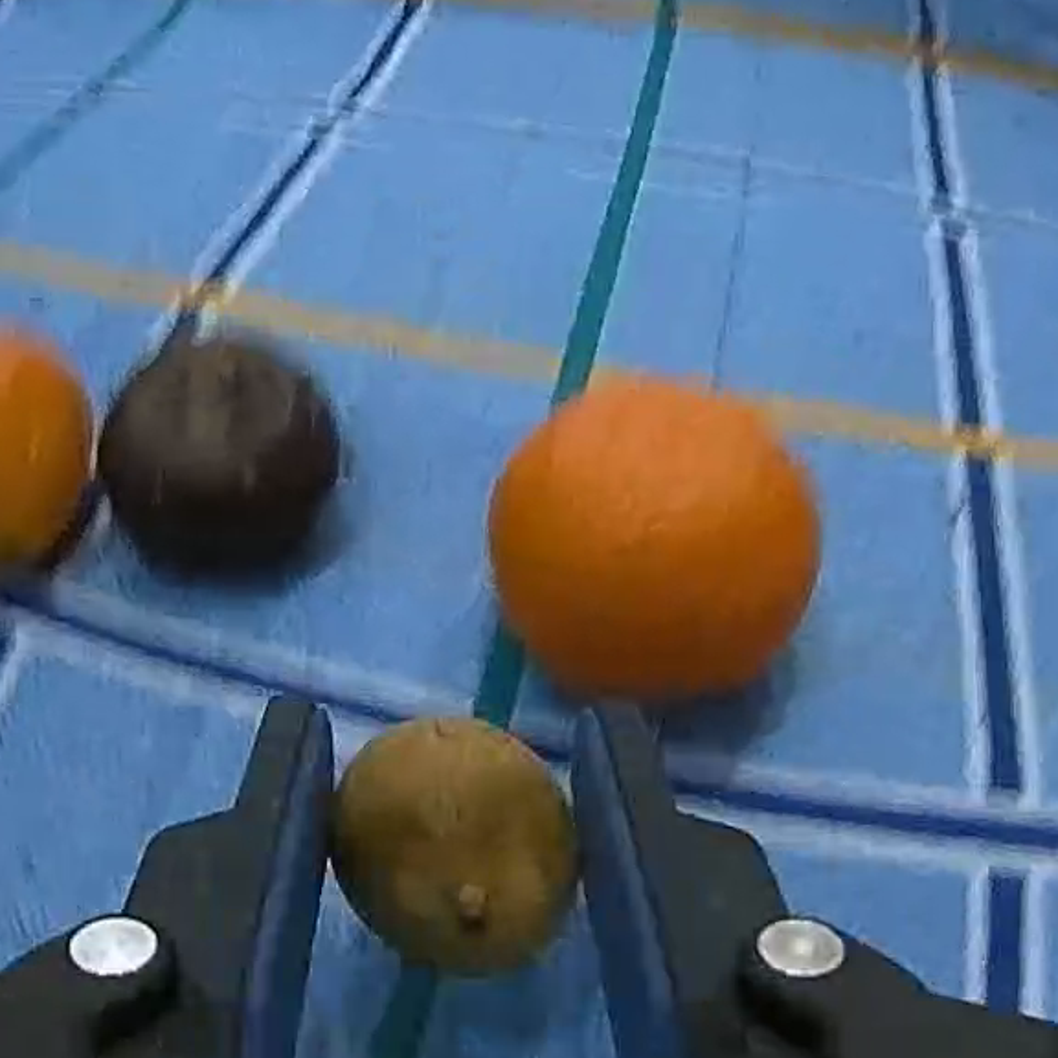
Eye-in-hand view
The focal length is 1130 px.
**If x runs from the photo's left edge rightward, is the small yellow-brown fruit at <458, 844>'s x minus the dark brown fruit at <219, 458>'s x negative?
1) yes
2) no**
2

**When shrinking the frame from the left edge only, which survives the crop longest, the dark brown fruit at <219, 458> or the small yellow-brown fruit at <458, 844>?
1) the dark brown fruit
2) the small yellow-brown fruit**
2

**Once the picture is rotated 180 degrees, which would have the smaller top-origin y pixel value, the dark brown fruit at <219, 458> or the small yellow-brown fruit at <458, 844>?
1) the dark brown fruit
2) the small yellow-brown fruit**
2

